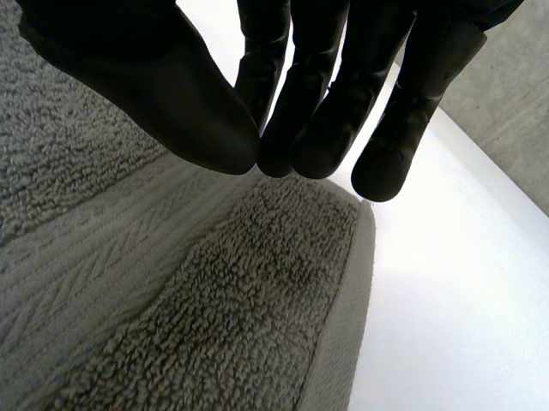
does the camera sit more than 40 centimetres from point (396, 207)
No
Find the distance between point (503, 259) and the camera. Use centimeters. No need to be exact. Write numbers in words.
Twenty-six centimetres
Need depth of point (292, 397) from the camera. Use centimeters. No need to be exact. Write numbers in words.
Ten centimetres
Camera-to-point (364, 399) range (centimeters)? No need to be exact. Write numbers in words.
Eleven centimetres
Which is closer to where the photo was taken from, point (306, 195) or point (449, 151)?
Point (306, 195)
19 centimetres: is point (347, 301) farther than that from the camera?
No
